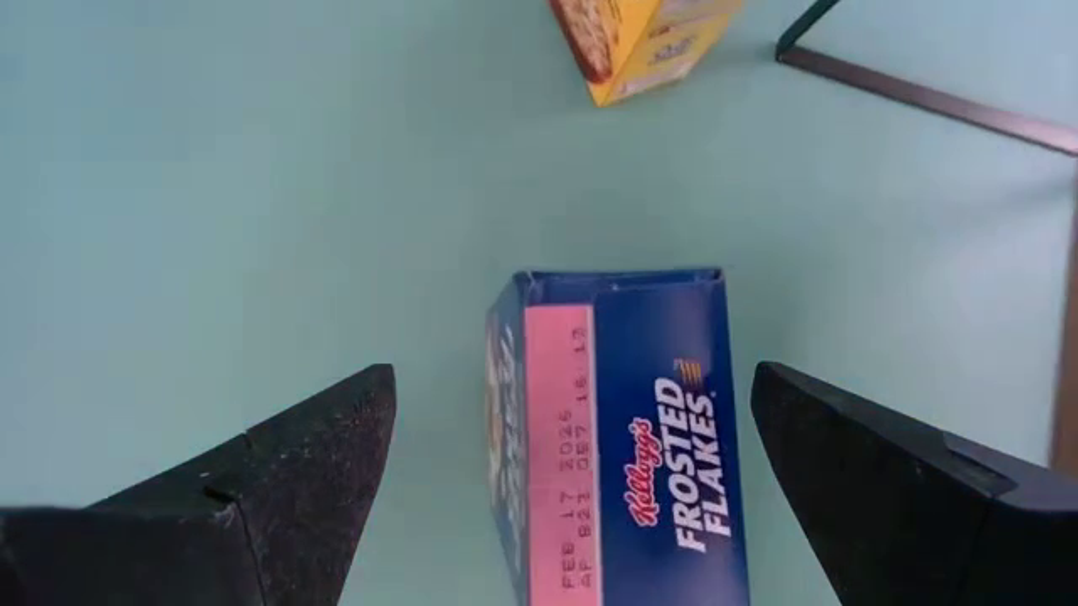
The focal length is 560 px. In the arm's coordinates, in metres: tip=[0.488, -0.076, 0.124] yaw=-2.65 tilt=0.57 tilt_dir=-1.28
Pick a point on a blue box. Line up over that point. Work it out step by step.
Blue box: at (624, 440)
Where the gripper would land: (606, 391)
Gap right in the image ≈ 0.000 m
Gap up in the image ≈ -0.008 m
Image right, in the arm's axes = (cos(yaw), sin(yaw)) = (cos(-2.65), sin(-2.65)) = (-0.882, -0.472)
Image up, in the arm's axes = (-sin(yaw), cos(yaw)) = (0.472, -0.882)
Move = gap right × image right + gap up × image up = 0.000 × (-0.882, -0.472) + (-0.008) × (0.472, -0.882) = (-0.004, 0.007) m
Goal = tip + move = (0.488, -0.076) + (-0.004, 0.007) = (0.484, -0.069) m
Distance to move = √((-0.004)² + 0.007²) = 0.008 m
Lined up already (within 0.02 m)? 0.008 < 0.02, so yes
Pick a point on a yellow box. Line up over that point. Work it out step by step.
Yellow box: at (645, 41)
Where the gripper would land: (606, 391)
Gap right in the image ≈ 0.029 m
Gap up in the image ≈ 0.122 m
Image right, in the arm's axes = (cos(yaw), sin(yaw)) = (cos(-2.65), sin(-2.65)) = (-0.882, -0.472)
Image up, in the arm's axes = (-sin(yaw), cos(yaw)) = (0.472, -0.882)
Move = gap right × image right + gap up × image up = 0.029 × (-0.882, -0.472) + 0.122 × (0.472, -0.882) = (0.032, -0.121) m
Goal = tip + move = (0.488, -0.076) + (0.032, -0.121) = (0.520, -0.197) m
Distance to move = √(0.032² + (-0.121)²) = 0.125 m
Lined up already (within 0.02 m)? 0.125 ≥ 0.02, so no
